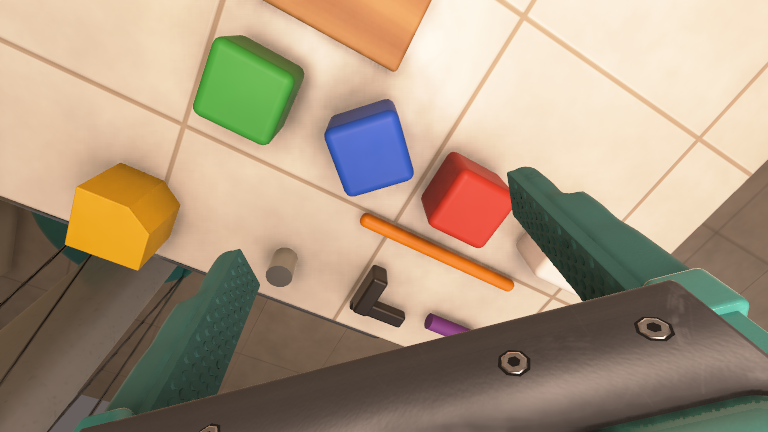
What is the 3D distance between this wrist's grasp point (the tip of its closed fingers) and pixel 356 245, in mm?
179

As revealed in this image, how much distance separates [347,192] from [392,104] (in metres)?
0.068

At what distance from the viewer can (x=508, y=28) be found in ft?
0.839

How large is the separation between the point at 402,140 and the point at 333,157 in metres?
0.046

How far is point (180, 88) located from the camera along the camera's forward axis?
0.264 m

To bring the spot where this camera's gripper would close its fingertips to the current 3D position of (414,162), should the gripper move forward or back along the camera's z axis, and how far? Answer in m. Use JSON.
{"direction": "forward", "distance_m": 0.144}

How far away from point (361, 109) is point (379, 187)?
0.057 meters

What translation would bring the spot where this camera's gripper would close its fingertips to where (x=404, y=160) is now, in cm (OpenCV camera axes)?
(1.7, -4.3, 9.1)

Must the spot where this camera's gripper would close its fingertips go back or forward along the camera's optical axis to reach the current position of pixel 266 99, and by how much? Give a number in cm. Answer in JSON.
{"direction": "forward", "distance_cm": 7.0}

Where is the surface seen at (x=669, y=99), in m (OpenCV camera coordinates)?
(0.217, -0.089, 0.283)

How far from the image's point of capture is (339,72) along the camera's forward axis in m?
0.264

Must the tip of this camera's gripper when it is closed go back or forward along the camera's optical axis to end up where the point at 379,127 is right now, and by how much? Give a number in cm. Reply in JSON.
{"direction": "forward", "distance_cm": 8.0}

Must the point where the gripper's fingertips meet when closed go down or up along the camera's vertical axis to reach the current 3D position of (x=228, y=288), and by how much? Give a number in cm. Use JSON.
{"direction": "down", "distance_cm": 2.0}

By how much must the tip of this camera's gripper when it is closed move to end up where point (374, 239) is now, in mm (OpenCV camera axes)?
(-5, 14, 175)

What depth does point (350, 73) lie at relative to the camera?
26.4 centimetres

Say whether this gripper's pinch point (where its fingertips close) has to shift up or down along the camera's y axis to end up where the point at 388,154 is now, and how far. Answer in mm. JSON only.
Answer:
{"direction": "up", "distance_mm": 46}

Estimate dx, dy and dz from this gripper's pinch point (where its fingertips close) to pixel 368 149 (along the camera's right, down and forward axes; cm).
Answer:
(-0.7, -4.9, 8.6)

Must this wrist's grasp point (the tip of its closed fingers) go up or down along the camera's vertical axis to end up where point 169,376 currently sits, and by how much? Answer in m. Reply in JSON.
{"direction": "down", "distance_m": 0.035}

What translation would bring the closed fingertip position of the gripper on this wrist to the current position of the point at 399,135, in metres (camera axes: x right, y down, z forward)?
(0.013, -0.058, 0.084)

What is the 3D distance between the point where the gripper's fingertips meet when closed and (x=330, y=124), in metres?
0.120
